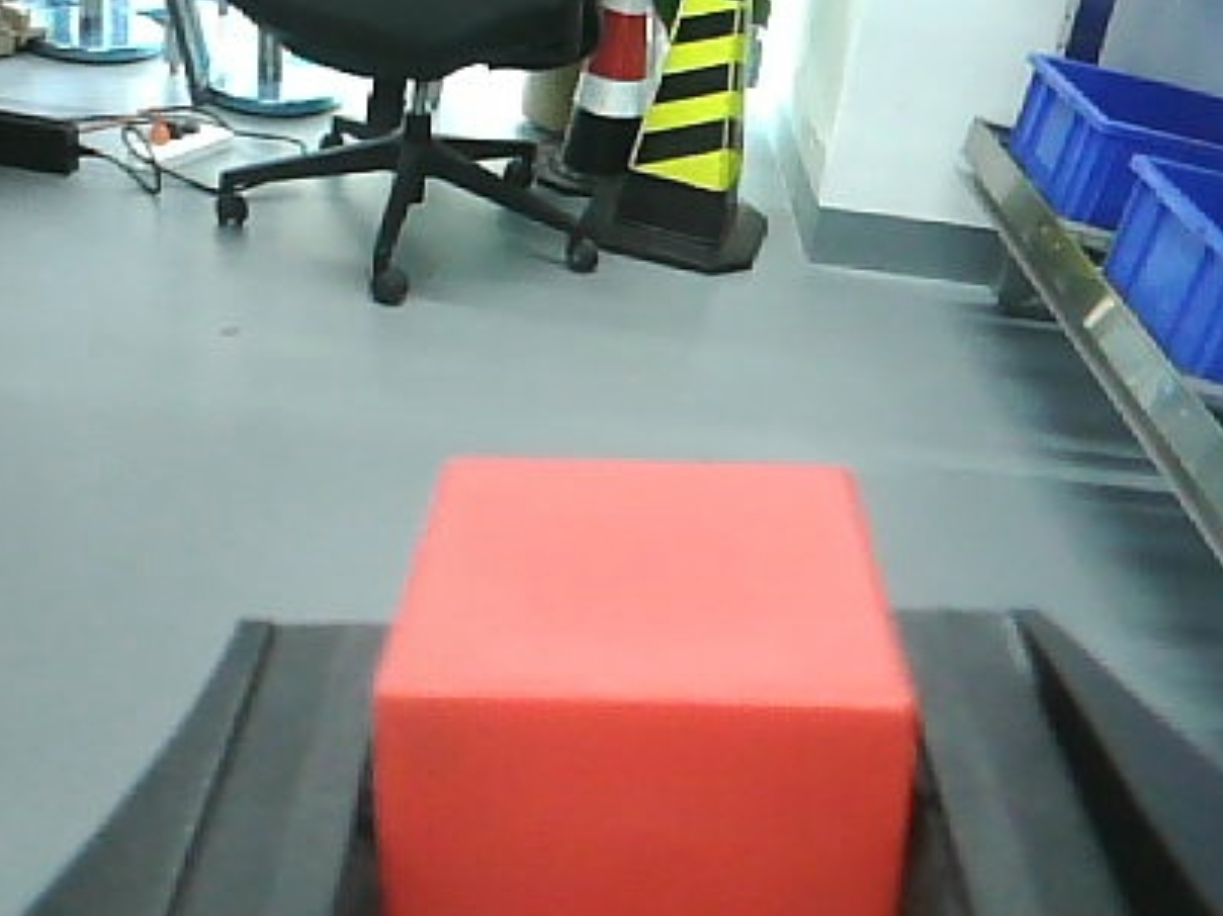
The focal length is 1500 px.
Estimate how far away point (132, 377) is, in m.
2.168
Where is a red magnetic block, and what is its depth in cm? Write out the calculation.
Position in the image: (644, 714)
Endpoints: (377, 771), (911, 771)
Size in pixels = 911 - 377 = 534 px
True size ≈ 3.1 cm
Distance = focal length · true size / size in pixels = 1500 · 3.1 / 534 = 8.7 cm
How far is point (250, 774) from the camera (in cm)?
8.9
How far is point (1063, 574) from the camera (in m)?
2.052
